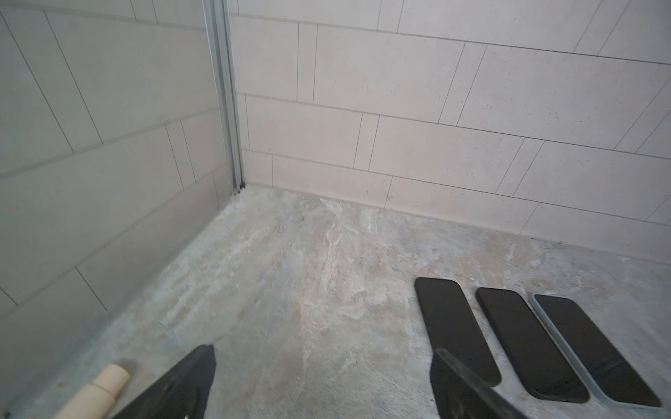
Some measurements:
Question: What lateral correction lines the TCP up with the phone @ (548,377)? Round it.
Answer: Right by 28 cm.

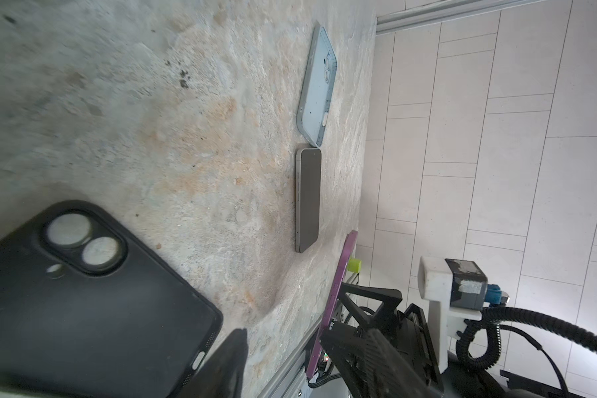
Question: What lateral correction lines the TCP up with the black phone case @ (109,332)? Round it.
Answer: Left by 12 cm.

